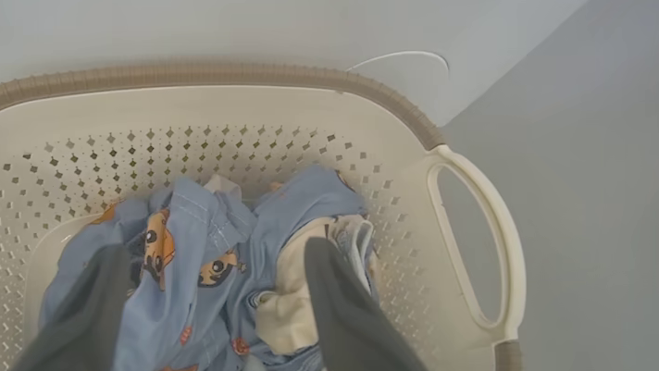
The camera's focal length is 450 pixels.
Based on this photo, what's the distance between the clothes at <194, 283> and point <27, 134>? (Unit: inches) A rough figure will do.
5 in
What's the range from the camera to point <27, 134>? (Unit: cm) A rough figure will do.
24 cm
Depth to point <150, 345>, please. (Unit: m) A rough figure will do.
0.23 m
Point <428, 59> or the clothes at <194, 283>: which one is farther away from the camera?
point <428, 59>
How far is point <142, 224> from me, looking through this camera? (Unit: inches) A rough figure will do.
11 in
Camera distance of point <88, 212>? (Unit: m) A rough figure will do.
0.33 m
